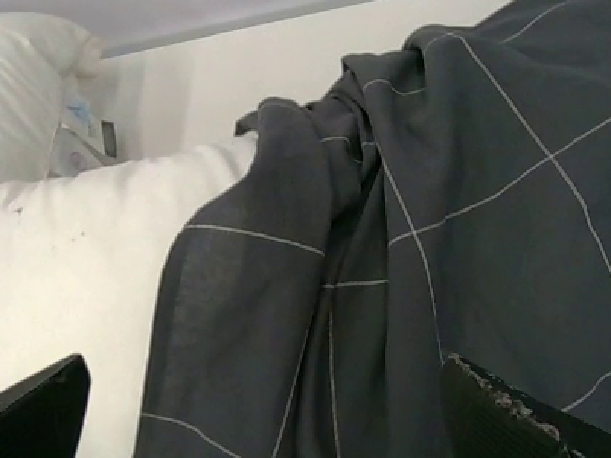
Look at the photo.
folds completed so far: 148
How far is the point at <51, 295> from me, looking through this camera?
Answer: Looks like 33.1 centimeters.
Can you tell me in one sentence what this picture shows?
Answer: A dark fabric with thin pale lines crossing it lies bunched up beside soft white bedding-like items, with the dark tips of a gripper at the lower edges.
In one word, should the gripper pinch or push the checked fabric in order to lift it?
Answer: Pinch
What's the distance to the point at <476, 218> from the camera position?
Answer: Somewhere near 27.1 centimeters.
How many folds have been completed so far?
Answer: 148 folds
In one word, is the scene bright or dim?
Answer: Bright
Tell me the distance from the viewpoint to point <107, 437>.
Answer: Approximately 29.9 centimeters.
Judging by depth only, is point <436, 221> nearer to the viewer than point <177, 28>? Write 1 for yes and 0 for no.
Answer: 1
